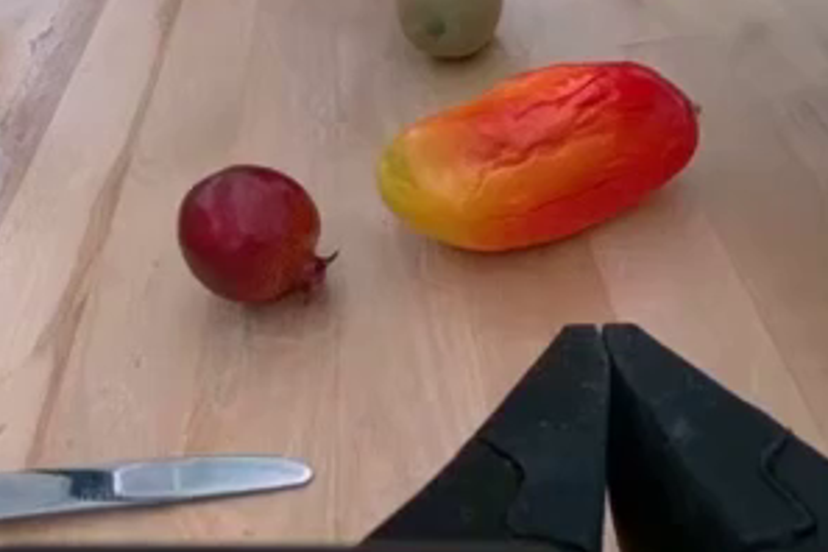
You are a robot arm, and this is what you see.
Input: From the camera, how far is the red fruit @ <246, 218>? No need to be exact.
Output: Roughly 30cm
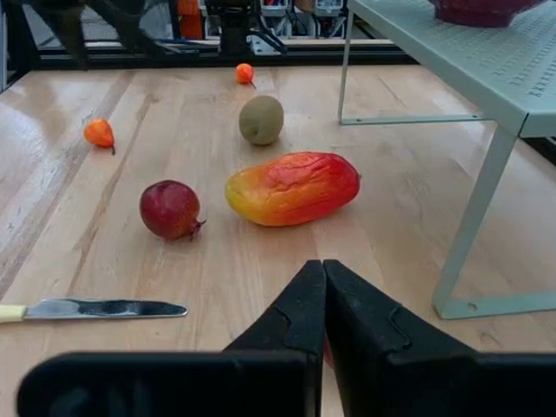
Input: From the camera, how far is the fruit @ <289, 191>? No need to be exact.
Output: Roughly 31cm
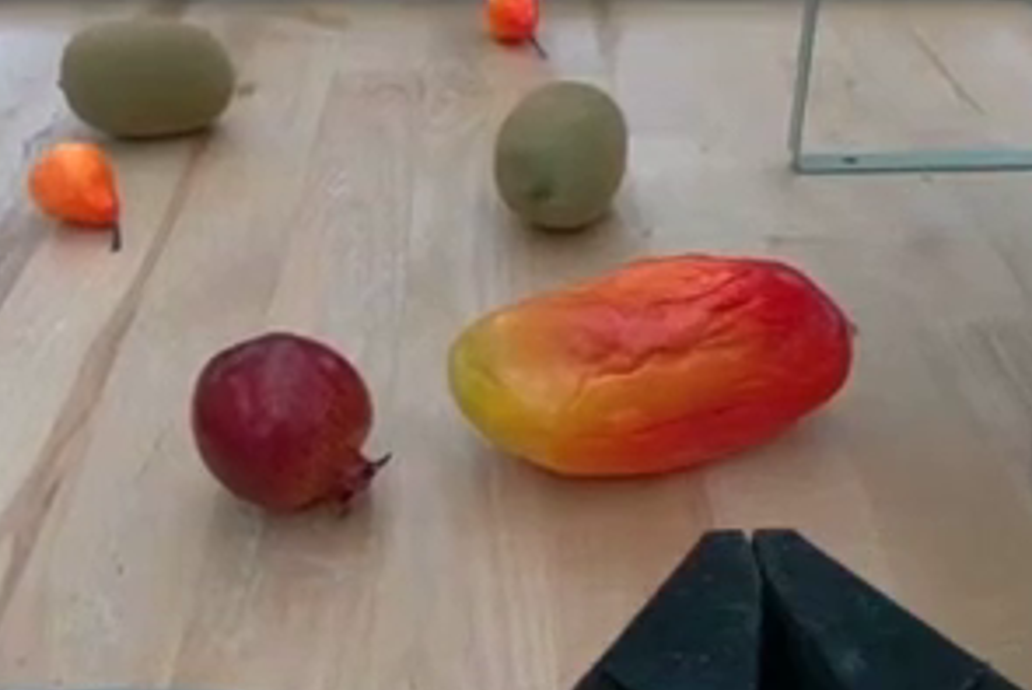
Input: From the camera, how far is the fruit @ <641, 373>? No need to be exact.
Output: Roughly 32cm
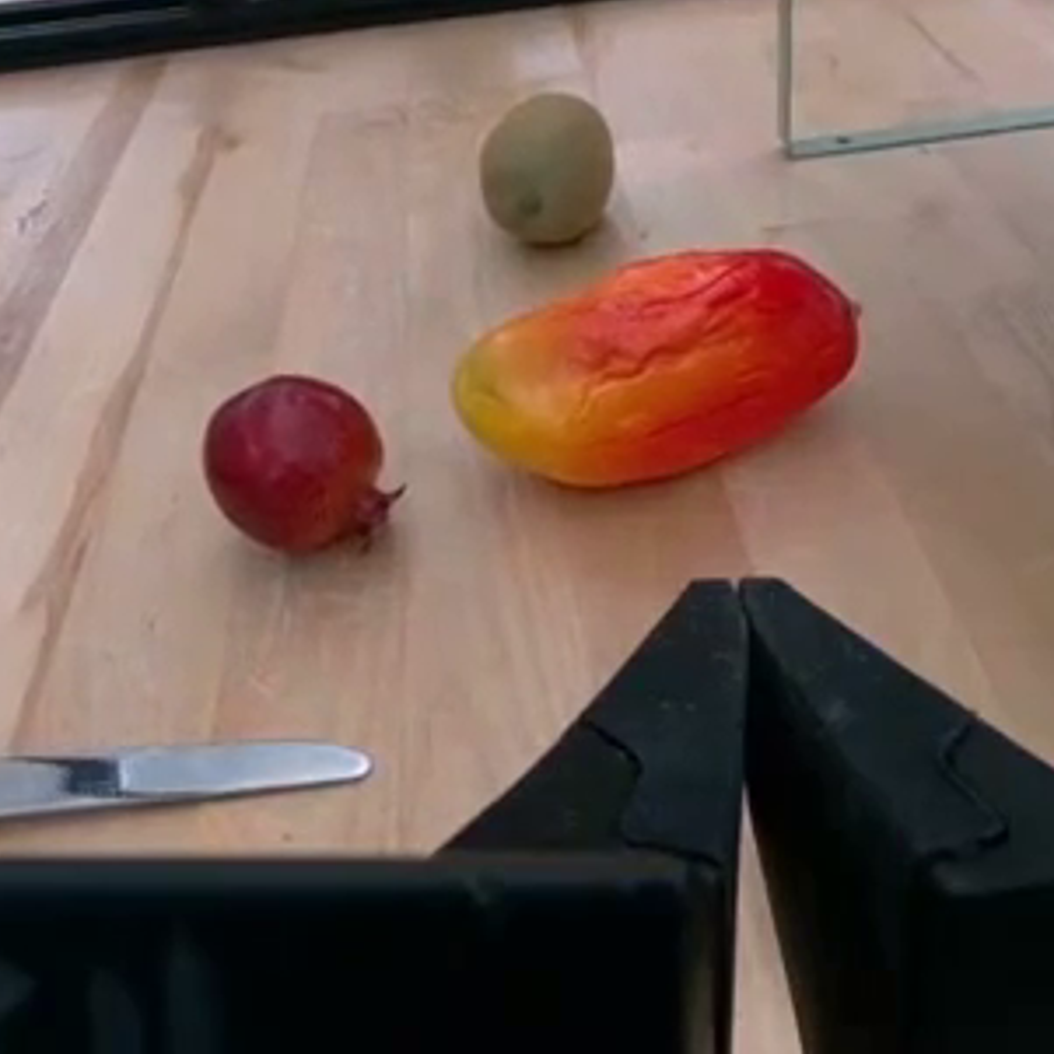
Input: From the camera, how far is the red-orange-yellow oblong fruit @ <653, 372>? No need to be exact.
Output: Roughly 31cm
